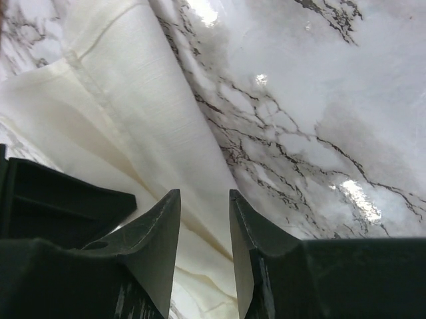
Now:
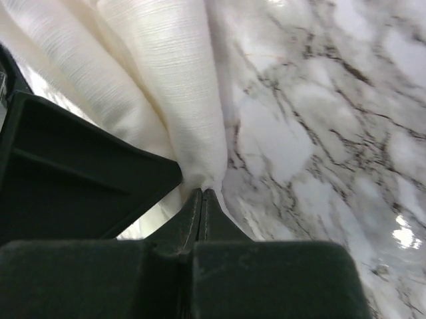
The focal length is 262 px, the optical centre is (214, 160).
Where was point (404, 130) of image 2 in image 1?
[246, 136]
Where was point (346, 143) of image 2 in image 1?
[223, 149]
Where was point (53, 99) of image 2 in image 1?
[19, 153]
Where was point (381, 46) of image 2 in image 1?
[220, 92]
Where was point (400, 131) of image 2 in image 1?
[245, 137]
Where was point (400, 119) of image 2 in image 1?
[242, 130]
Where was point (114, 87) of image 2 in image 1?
[70, 138]
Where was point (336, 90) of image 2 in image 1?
[208, 118]
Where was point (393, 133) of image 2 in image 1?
[242, 139]
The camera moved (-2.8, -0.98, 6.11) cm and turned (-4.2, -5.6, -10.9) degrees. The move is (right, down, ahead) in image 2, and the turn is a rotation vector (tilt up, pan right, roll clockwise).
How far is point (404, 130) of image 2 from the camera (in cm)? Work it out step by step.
Same point in image 1: (246, 136)
Lens distortion: small
Corrected for the turn = (246, 136) rotated by (4.2, 5.6, 10.9) degrees = (279, 125)
Disparity in x = 279 - 404 = -125 px
Pixels from centre = 279 - 214 = 65 px
Depth = (focal length * move right - pixels from centre * move ahead) / disparity = (262 * (-2.8) - 65 * 6.11) / (-125) = (-733.6 - 397.15) / (-125) = -1130.75 / (-125) = 9.0 cm
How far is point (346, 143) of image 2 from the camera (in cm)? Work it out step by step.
Same point in image 1: (223, 149)
Lens distortion: small
Corrected for the turn = (223, 149) rotated by (4.2, 5.6, 10.9) degrees = (253, 134)
Disparity in x = 253 - 346 = -93 px
Pixels from centre = 253 - 214 = 39 px
Depth = (focal length * move right - pixels from centre * move ahead) / disparity = (262 * (-2.8) - 39 * 6.11) / (-93) = (-733.6 - 238.29) / (-93) = -971.89 / (-93) = 10.5 cm
